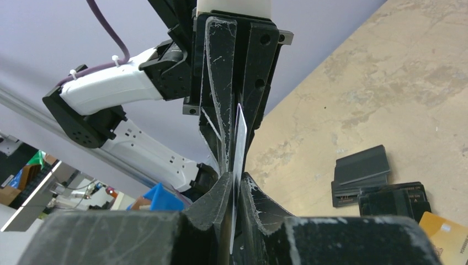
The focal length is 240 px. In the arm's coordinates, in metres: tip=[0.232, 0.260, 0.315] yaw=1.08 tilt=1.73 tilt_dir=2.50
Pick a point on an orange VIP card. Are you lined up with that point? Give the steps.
Orange VIP card: pixel (447, 234)
Going straight down, the gripper lands: below the image
Gap right in the image ≈ 0.082 m
Gap up in the image ≈ 0.061 m
Image right, in the arm's axes = (cos(yaw), sin(yaw)) = (cos(1.08), sin(1.08)) = (0.471, 0.882)
Image up, in the arm's axes = (-sin(yaw), cos(yaw)) = (-0.882, 0.471)
Move = gap right · image right + gap up · image up = 0.082 · (0.471, 0.882) + 0.061 · (-0.882, 0.471) = (-0.015, 0.101) m
Goal = tip + move = (0.232, 0.260) + (-0.015, 0.101) = (0.217, 0.361) m
Distance to move = √((-0.015)² + 0.101²) = 0.102 m
Lined up (within 0.02 m)? 0.102 ≥ 0.02, so no
